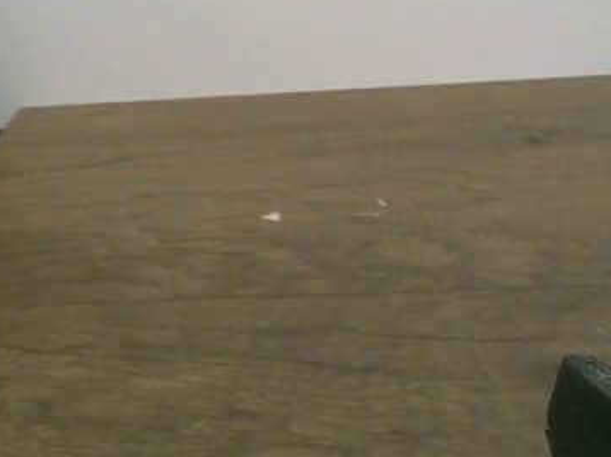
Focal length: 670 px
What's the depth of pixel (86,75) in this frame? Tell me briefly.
Roughly 50.5 cm.
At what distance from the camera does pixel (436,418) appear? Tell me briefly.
Approximately 27.4 cm.
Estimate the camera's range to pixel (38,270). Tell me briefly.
Its depth is about 35.4 cm.
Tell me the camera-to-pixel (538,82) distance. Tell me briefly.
Roughly 50.7 cm from the viewpoint.
